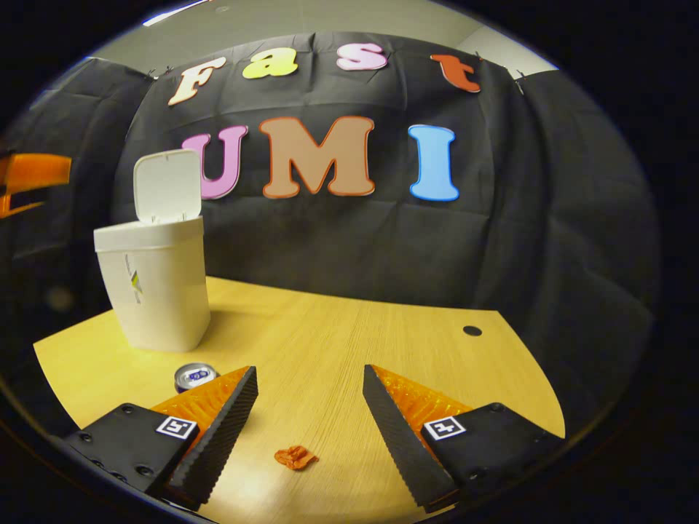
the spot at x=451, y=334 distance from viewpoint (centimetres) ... 51.3
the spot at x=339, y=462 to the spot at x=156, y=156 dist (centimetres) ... 73.3
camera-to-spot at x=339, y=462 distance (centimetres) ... 17.9
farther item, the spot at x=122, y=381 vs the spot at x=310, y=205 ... spot at x=310, y=205
